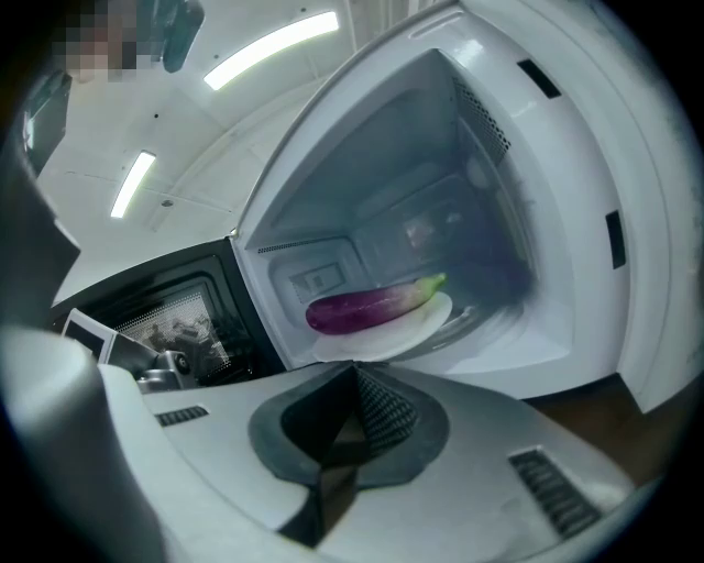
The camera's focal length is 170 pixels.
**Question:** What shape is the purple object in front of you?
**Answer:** It is long and rounded, tapering towards one end.

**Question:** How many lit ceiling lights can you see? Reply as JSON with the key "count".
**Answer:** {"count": 2}

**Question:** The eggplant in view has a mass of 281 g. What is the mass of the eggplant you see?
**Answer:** 281 g

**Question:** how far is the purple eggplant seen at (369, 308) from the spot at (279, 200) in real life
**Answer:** ~5 inches

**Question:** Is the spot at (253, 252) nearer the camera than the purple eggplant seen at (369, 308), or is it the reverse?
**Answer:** the purple eggplant seen at (369, 308)

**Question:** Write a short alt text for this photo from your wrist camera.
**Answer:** Eggplant on a plate inside an open microwave

